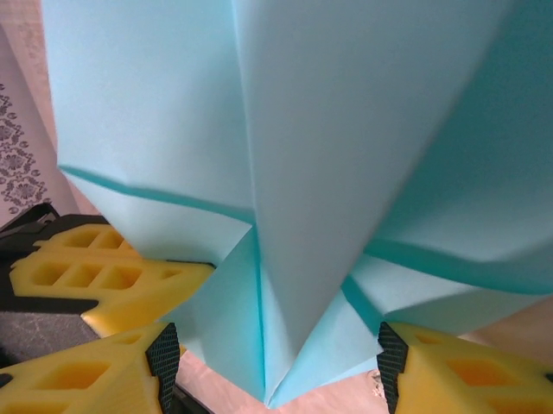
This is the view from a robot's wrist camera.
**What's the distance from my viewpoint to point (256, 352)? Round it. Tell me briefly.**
It's 0.13 m away.

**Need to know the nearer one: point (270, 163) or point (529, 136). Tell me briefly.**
Point (529, 136) is the nearer one.

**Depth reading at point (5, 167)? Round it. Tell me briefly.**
Close to 0.63 m.

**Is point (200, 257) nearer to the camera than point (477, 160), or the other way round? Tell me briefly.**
Should be point (477, 160).

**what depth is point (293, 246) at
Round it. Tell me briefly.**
It's 0.09 m away.

